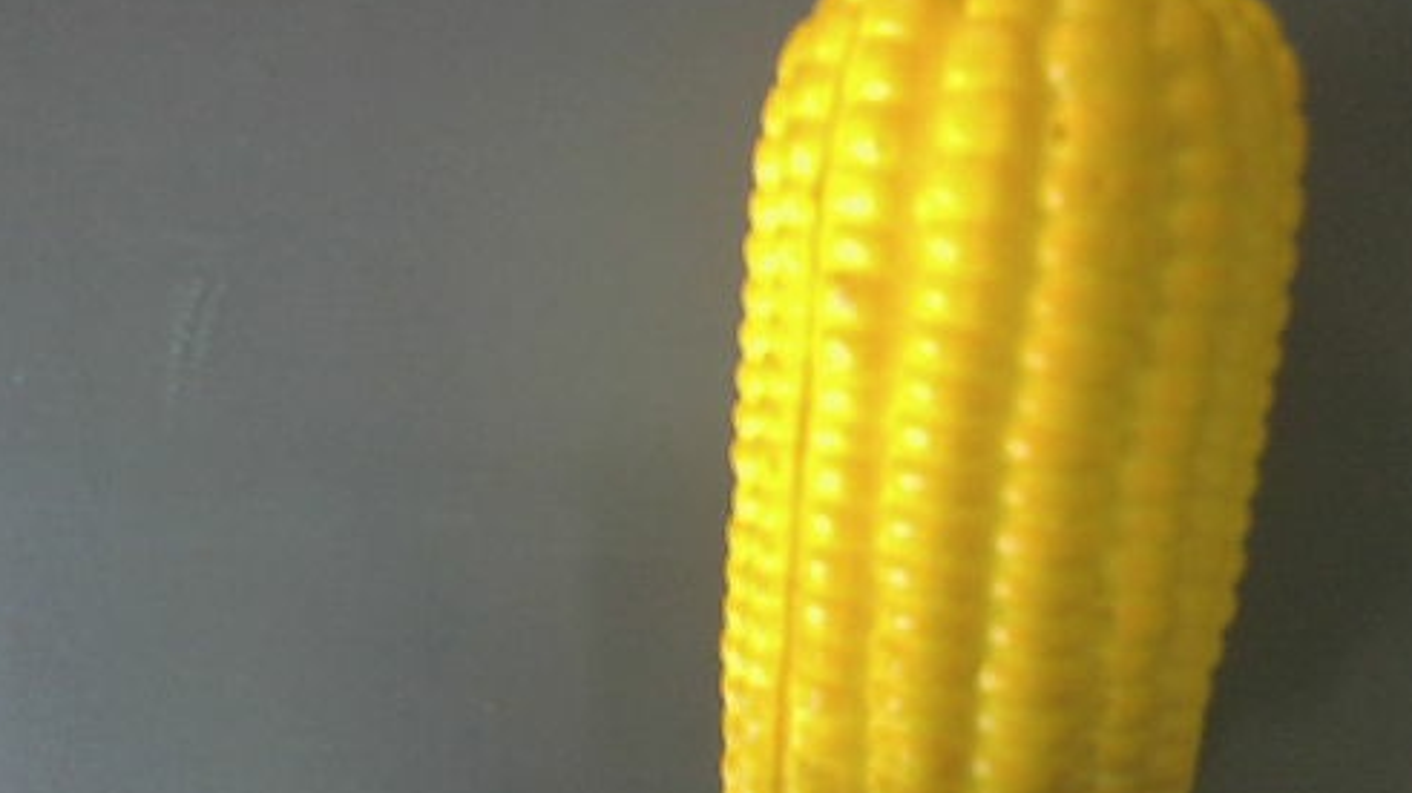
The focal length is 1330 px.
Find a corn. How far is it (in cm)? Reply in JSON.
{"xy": [1025, 208], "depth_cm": 10.3}
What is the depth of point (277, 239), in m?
0.151
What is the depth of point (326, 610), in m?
0.161
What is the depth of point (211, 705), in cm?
16.4
